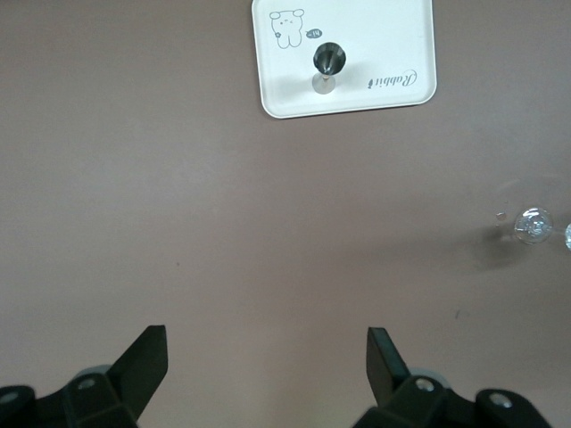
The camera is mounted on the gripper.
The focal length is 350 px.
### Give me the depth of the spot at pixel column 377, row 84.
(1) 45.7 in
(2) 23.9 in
2

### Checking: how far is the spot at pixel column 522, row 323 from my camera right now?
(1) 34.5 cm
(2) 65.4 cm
2

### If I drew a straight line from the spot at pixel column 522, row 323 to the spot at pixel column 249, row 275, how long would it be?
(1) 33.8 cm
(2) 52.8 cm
2

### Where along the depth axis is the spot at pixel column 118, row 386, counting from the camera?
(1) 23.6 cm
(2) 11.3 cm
2

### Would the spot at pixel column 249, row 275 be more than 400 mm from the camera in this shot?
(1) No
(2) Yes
2

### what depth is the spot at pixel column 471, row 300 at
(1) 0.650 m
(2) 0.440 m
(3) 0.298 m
1

